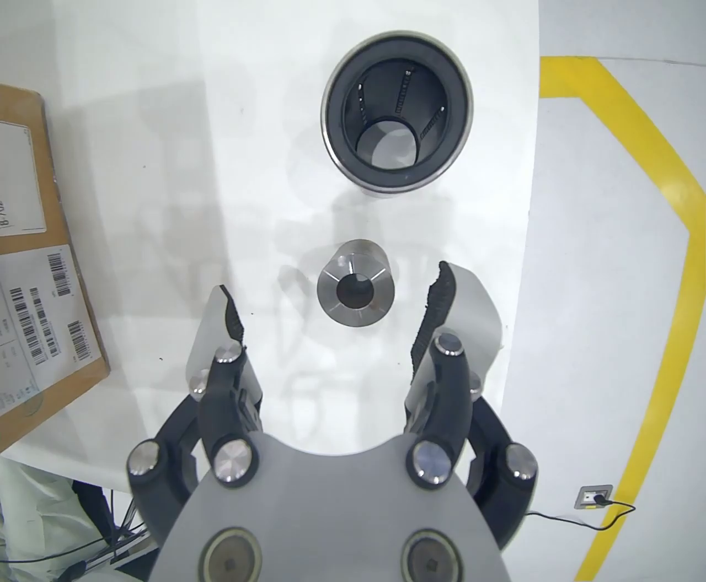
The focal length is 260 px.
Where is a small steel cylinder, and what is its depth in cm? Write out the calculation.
Location: (356, 290)
Edge pixels: (317, 293), (390, 274)
Apparent size = √((390 − 317)² + (293 − 274)²) = 75 px
True size ≈ 3.6 cm
Distance = focal length × true size ÷ apparent size = 260 × 3.6 ÷ 75 = 12.5 cm
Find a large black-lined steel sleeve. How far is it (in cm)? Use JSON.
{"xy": [396, 143], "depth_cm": 14.9}
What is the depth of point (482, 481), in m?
0.066
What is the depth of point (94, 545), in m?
0.532
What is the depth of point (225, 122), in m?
0.158
